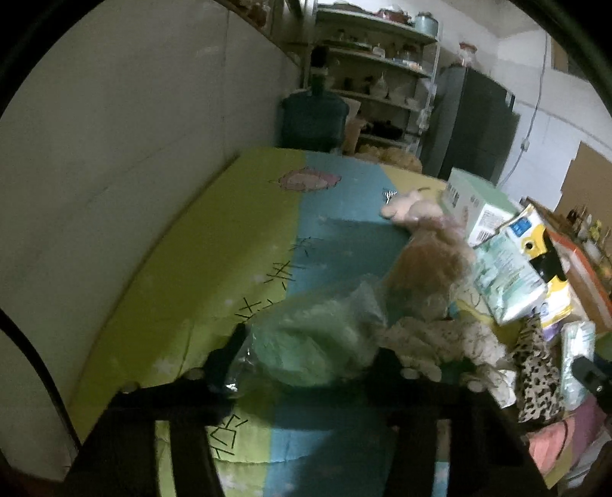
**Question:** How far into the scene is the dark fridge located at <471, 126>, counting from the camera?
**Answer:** around 135.6cm

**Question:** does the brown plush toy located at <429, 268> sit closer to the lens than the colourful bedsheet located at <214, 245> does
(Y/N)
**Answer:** Y

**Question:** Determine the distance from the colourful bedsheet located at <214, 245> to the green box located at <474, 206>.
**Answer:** around 23.8cm

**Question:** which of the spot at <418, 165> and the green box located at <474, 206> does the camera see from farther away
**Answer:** the spot at <418, 165>

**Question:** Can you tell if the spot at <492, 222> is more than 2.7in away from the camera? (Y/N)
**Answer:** Y

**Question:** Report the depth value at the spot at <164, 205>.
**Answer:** around 19.4cm

